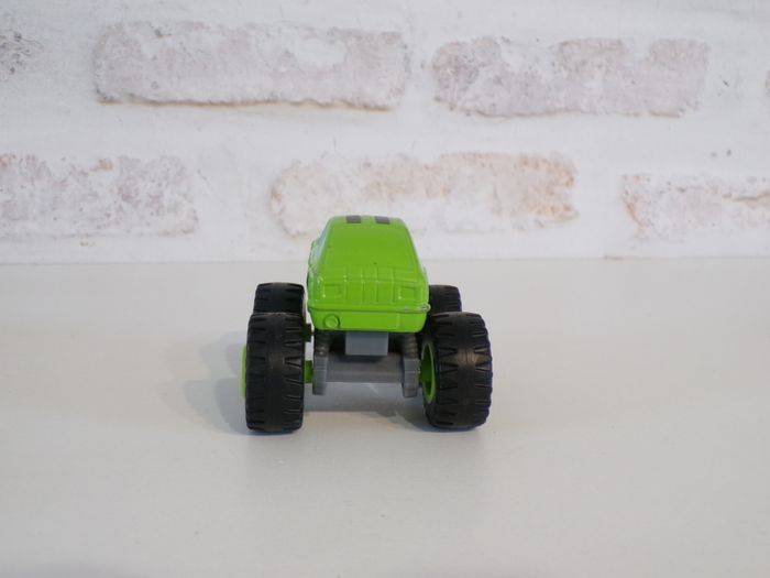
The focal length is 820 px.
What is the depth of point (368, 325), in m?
0.22
